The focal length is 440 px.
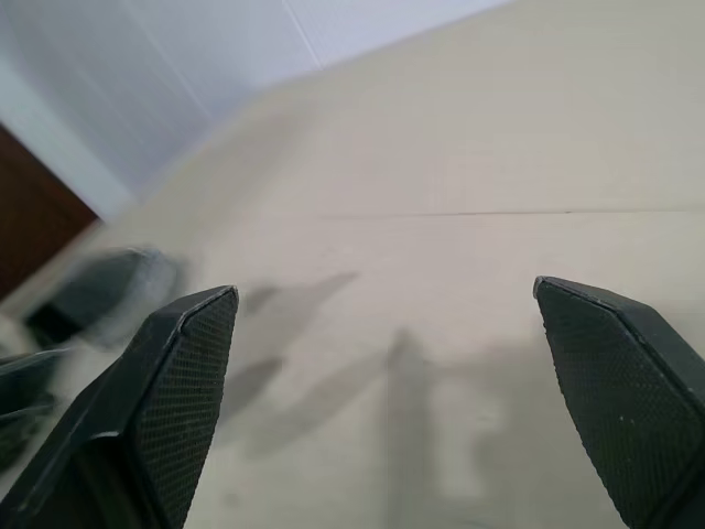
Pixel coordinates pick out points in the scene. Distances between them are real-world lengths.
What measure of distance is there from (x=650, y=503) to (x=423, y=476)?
0.375ft

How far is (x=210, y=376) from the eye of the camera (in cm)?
8.4

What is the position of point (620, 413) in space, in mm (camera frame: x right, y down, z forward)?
(45, 25, 71)

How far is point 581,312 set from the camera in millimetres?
82

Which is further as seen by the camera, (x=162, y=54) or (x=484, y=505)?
(x=162, y=54)

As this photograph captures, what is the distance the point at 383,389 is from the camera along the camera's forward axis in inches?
8.21

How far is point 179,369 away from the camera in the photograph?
0.069 meters

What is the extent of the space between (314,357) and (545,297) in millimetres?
171

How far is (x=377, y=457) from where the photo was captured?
184 millimetres

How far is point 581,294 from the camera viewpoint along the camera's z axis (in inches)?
3.30

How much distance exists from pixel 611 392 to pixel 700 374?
1.5cm

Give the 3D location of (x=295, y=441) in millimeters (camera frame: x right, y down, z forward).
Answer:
(-25, 86, 211)

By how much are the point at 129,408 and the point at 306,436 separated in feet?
0.539

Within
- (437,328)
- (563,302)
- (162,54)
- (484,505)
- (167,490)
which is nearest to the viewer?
(167,490)

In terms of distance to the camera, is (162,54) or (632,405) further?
(162,54)

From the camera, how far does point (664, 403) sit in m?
0.061

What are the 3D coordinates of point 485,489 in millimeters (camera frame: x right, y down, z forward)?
(48, 78, 149)

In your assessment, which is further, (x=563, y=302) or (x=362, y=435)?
(x=362, y=435)

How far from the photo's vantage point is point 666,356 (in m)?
0.064

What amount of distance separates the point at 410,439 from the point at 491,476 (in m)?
0.039

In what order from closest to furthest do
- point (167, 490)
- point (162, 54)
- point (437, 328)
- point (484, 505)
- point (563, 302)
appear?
1. point (167, 490)
2. point (563, 302)
3. point (484, 505)
4. point (437, 328)
5. point (162, 54)

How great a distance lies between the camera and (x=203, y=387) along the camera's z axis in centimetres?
8.0
